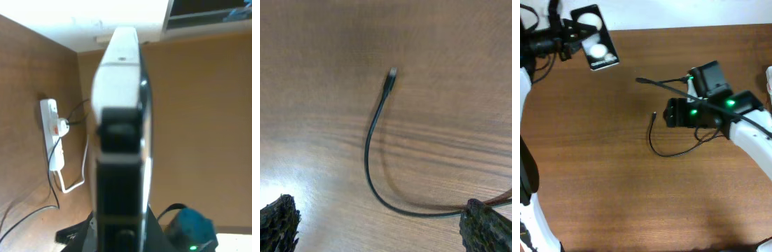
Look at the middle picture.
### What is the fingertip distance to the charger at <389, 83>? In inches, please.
My estimate: 6.7 inches.

